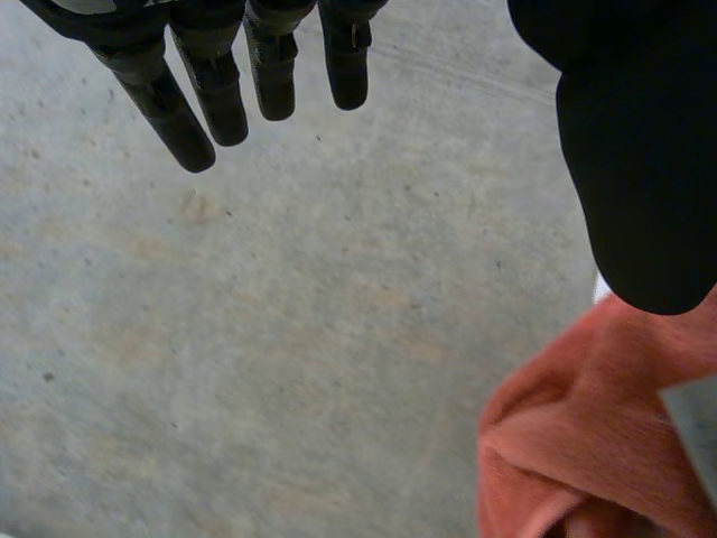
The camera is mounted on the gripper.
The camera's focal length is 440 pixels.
camera range to the surface at (186, 363) (mm): 407
distance from camera to the surface at (161, 306) (mm): 417
the surface at (80, 508) distance to camera (mm): 377
